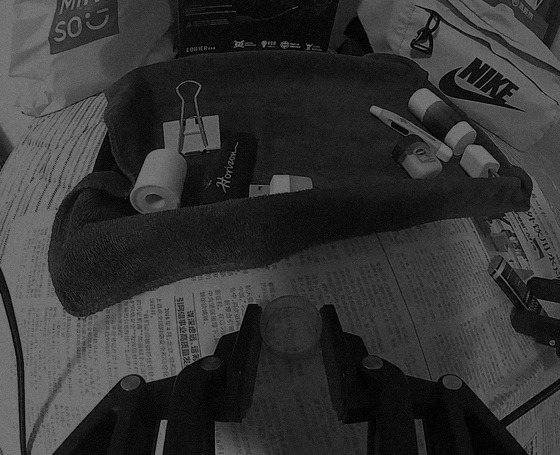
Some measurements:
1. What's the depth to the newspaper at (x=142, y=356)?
10.7cm
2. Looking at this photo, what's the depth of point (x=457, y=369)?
11.1cm
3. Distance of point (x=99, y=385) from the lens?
9.3cm
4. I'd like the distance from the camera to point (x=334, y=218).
13.5cm
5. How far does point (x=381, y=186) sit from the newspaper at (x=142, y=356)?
15.0cm
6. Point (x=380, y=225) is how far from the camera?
15.3cm
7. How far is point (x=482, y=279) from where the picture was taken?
14.8cm
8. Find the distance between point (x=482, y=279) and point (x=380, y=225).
9.2cm
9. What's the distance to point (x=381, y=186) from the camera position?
13.2cm
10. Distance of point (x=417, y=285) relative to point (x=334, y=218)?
6.7cm
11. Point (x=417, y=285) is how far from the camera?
14.2cm
